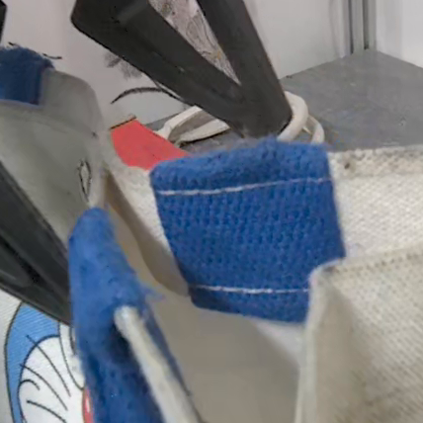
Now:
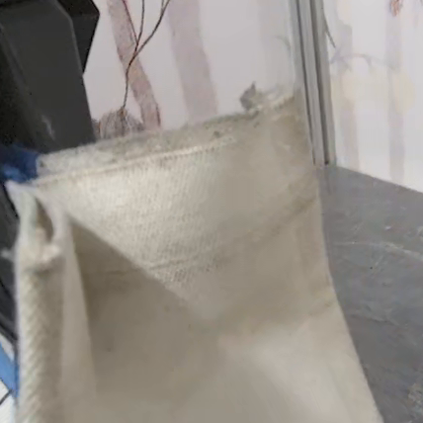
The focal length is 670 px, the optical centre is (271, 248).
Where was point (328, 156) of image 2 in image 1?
[368, 39]
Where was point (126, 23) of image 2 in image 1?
out of view
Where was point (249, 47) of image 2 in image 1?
out of view
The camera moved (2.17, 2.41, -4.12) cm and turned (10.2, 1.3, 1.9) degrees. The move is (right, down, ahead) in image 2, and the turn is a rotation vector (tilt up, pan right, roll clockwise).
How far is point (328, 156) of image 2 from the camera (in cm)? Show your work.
Match in image 1: (368, 39)
Lens distortion: small, but non-square pixels can throw off triangulation
Depth ~ 97.3 cm
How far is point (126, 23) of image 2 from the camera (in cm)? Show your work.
Match in image 1: out of view, so can't triangulate
Depth ~ 81.1 cm
